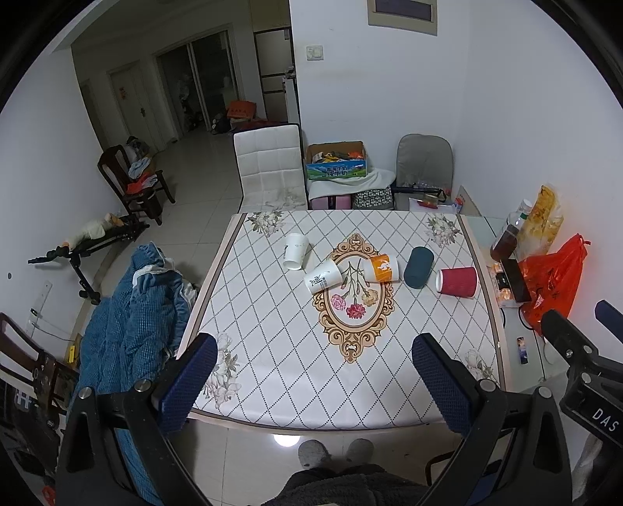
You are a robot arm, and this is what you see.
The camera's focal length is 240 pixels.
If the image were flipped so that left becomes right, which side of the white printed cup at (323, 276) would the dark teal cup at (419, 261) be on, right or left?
left
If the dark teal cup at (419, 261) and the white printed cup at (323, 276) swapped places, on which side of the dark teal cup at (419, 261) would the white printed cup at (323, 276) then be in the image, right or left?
right
